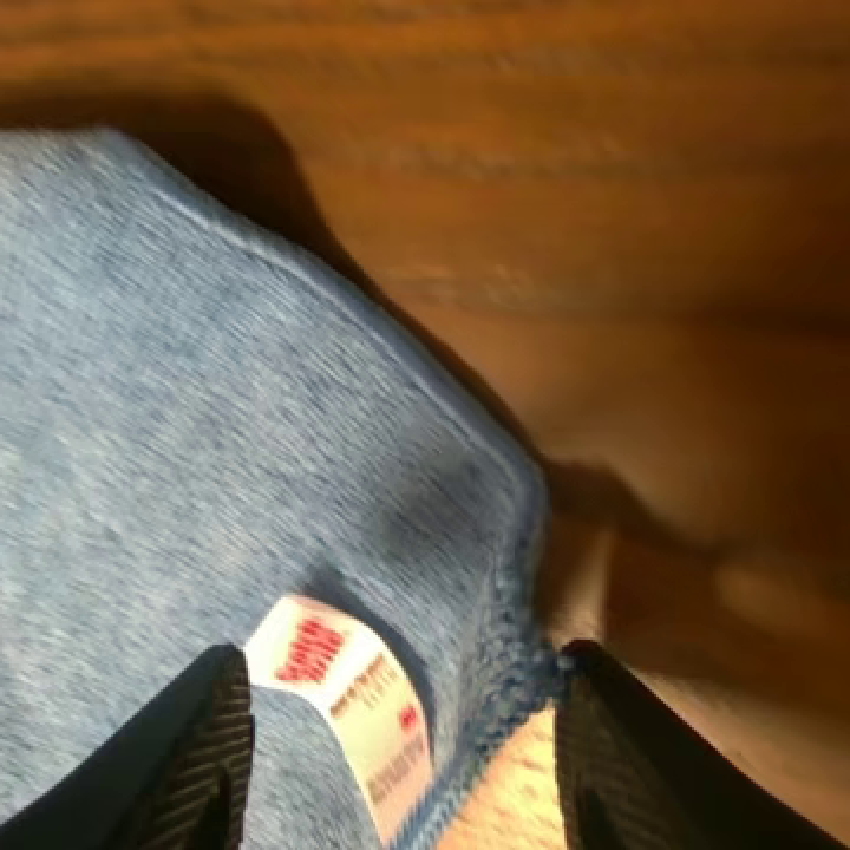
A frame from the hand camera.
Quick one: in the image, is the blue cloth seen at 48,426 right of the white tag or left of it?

left

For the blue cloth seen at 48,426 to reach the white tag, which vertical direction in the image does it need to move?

down

